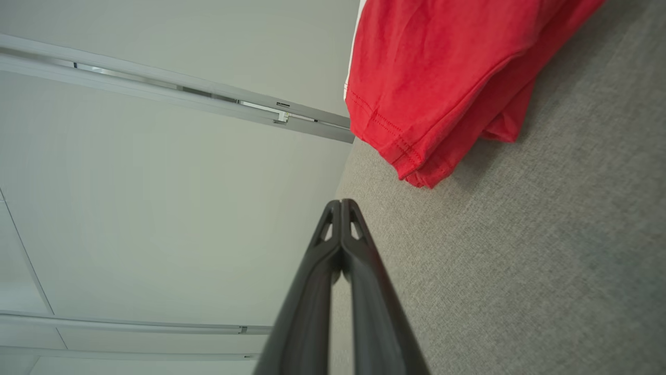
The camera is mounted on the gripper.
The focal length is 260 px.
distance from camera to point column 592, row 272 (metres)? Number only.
0.111
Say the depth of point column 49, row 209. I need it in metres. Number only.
0.611
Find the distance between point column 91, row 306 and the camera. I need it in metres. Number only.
0.777
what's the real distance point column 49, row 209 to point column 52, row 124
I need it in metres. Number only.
0.236
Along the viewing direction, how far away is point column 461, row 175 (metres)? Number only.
0.185
